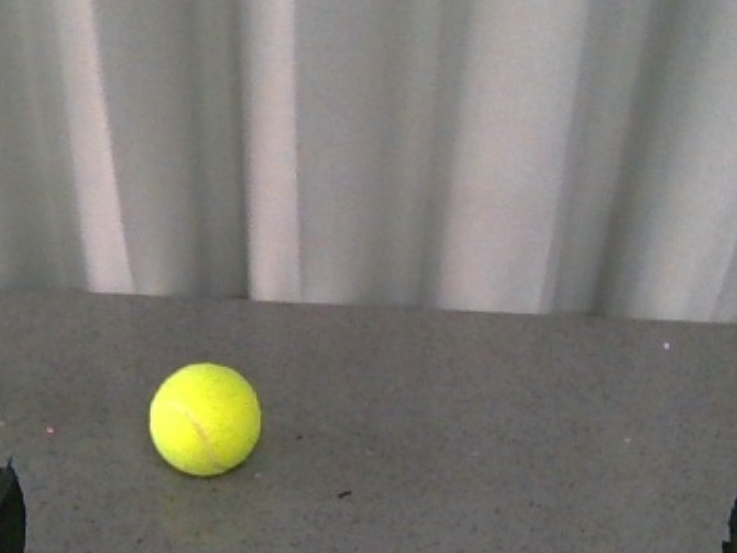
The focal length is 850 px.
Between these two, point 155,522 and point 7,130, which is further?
point 7,130

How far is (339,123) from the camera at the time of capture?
64.1 centimetres

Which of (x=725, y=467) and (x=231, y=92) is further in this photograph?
(x=231, y=92)

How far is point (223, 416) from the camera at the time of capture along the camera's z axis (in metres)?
0.488

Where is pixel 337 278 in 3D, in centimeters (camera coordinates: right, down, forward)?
(-2.7, 0.2, 71.2)

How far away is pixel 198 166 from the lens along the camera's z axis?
26.66 inches

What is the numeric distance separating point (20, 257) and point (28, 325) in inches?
3.44

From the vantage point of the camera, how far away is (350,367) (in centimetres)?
63.3

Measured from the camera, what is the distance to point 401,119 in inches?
25.89

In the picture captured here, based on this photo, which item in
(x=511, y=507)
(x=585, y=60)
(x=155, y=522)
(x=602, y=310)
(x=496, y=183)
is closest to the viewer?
(x=155, y=522)

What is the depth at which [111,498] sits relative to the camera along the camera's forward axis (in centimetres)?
48.9

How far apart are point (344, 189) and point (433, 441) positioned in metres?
0.219

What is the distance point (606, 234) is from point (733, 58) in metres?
0.170

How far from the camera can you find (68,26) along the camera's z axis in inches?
23.37

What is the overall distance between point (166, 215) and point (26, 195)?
12.4cm

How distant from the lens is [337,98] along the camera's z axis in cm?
62.9

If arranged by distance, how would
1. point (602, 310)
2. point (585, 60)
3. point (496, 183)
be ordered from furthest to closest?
point (602, 310)
point (496, 183)
point (585, 60)

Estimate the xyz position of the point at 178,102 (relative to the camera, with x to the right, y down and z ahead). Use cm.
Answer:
(-14.6, -13.3, 64.3)

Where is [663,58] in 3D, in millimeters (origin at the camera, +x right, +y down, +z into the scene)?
(218, -162, 652)

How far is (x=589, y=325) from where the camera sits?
0.708m

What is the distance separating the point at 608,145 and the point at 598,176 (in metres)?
0.027

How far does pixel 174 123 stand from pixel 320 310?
0.192 meters

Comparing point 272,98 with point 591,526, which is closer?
point 591,526
